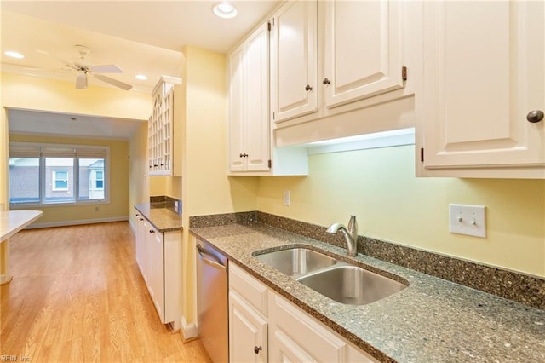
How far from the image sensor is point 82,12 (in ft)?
5.33

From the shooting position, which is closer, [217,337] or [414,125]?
[414,125]

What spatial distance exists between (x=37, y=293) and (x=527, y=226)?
13.8 ft

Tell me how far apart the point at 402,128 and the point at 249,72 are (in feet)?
3.99

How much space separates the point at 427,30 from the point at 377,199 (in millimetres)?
787

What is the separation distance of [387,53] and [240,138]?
1181 millimetres

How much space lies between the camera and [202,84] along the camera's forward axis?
82.0 inches

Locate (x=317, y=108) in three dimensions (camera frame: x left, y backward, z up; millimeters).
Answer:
(-220, -1283, 358)

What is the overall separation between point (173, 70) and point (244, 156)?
201 centimetres

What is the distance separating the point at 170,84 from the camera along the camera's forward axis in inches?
101

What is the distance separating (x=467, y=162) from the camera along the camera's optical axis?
30.4 inches

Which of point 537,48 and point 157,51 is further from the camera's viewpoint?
point 157,51

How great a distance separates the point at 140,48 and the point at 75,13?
1022 mm

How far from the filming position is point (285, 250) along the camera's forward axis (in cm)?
161

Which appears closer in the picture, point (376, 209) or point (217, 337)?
point (376, 209)

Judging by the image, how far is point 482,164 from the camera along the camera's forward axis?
2.44 feet

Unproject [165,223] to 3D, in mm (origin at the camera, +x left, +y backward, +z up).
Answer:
(922, -2254, -364)

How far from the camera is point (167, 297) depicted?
2113 millimetres

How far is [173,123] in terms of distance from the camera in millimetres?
2424

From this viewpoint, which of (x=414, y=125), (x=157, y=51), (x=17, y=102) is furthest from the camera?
(x=17, y=102)

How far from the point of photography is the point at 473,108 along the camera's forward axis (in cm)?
76

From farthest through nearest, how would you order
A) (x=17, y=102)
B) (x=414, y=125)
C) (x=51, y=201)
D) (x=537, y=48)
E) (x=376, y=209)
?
(x=51, y=201), (x=17, y=102), (x=376, y=209), (x=414, y=125), (x=537, y=48)

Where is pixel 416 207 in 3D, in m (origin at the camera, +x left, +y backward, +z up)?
(-0.66, -1.20, -0.12)
